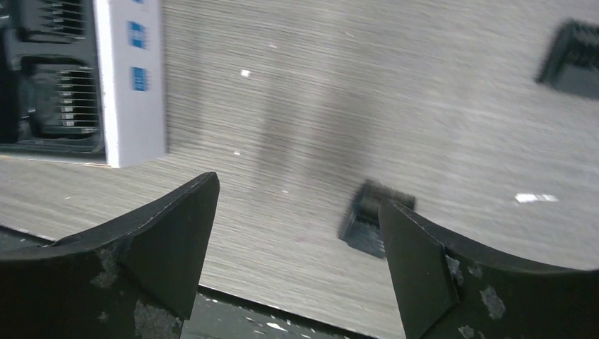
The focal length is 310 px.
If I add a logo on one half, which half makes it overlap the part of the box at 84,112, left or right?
left
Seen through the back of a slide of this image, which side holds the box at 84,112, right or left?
right
